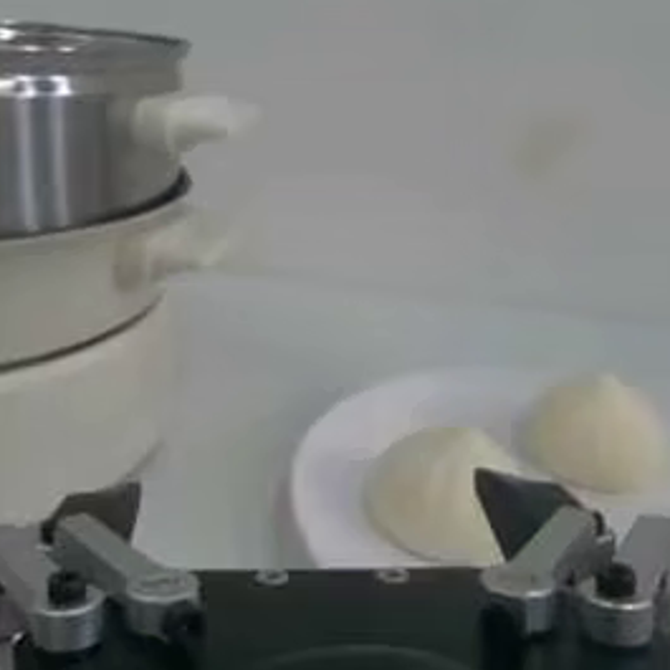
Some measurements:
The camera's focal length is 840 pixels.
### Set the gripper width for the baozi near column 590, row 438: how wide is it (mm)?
approximately 75 millimeters

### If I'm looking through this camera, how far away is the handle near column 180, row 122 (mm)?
approximately 368 millimeters

